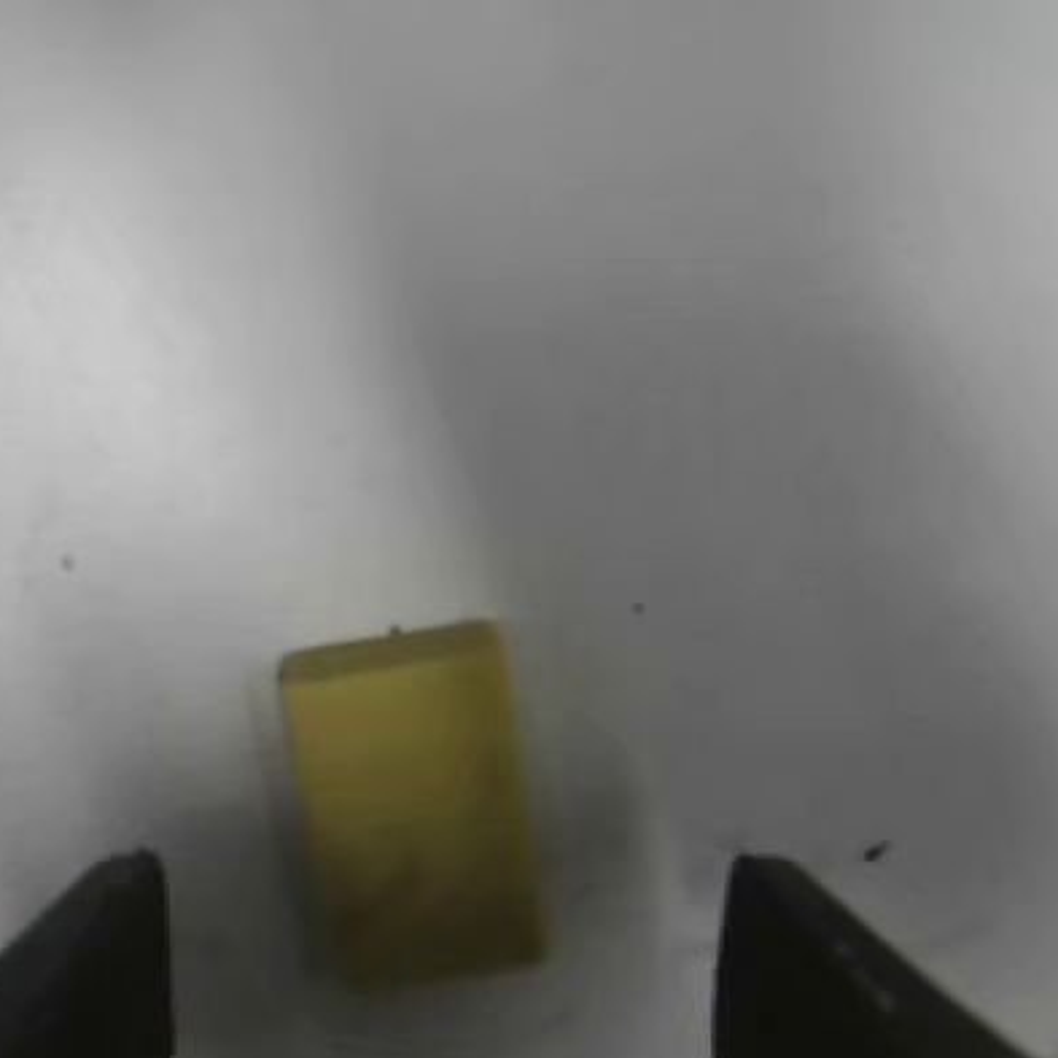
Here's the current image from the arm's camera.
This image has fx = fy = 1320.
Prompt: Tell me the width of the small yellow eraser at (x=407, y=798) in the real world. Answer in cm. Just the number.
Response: 2.4

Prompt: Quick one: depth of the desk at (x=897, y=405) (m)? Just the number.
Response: 0.139

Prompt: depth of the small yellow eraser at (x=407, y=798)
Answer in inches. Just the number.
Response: 5.2

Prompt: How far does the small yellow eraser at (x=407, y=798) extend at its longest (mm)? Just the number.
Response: 37

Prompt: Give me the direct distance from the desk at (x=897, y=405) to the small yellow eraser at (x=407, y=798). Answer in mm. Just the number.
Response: 65

